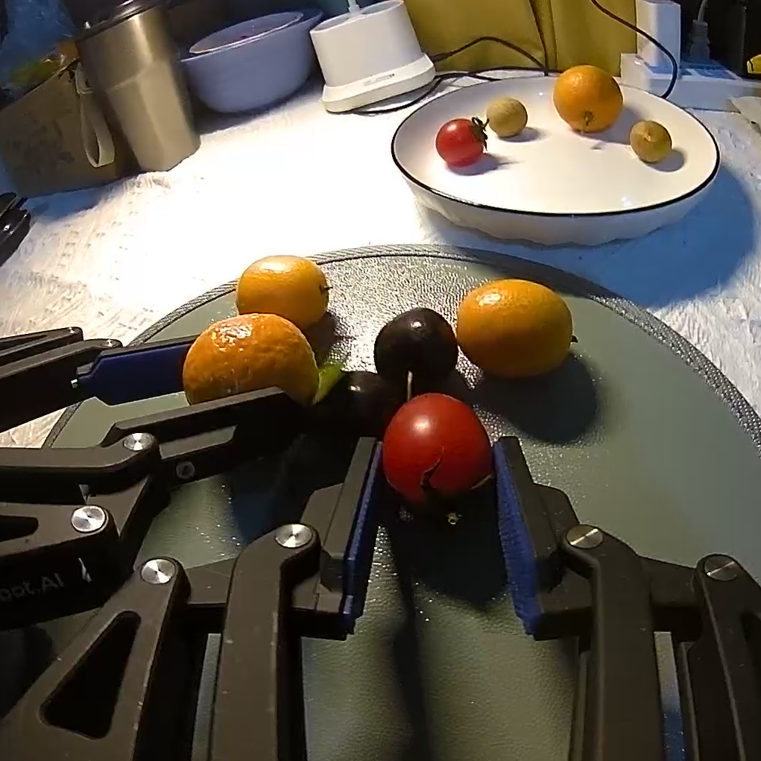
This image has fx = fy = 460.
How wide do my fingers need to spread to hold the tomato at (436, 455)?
27 millimetres
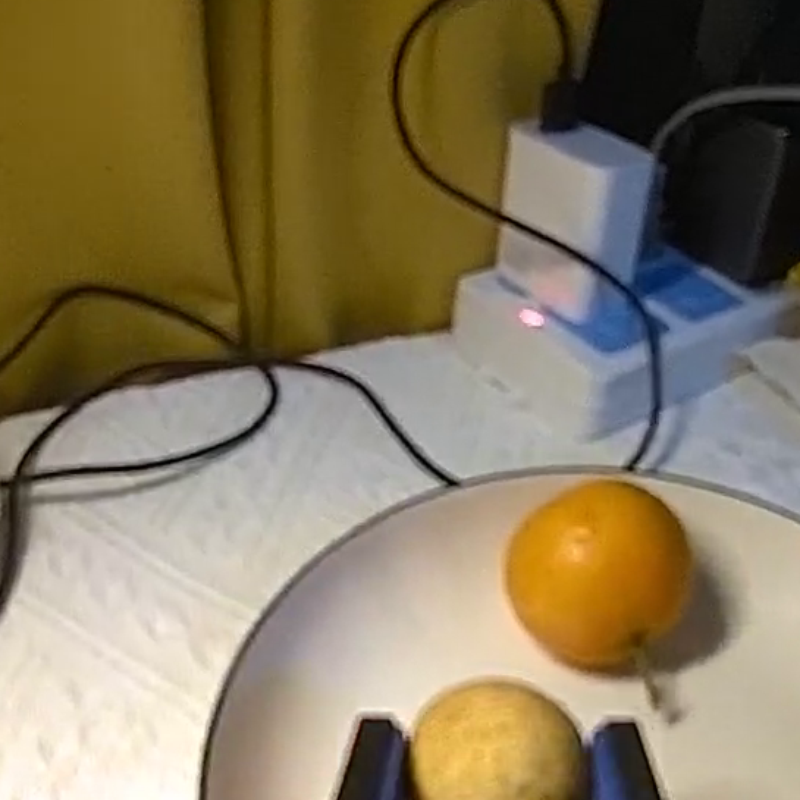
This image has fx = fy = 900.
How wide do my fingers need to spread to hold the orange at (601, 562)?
41 millimetres
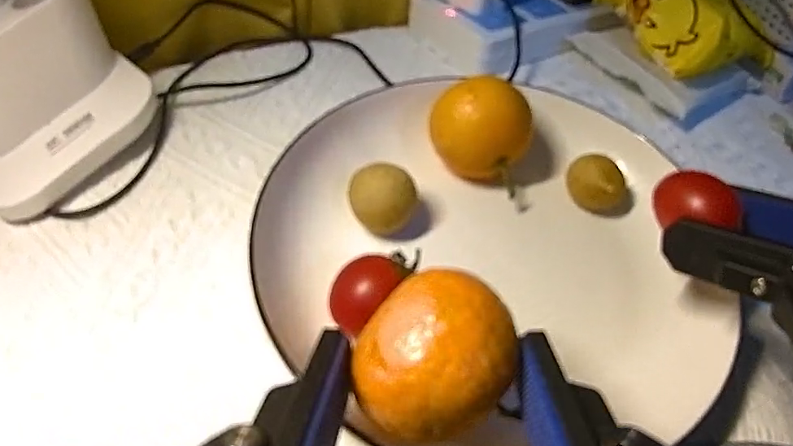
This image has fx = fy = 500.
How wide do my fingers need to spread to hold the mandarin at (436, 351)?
41 millimetres
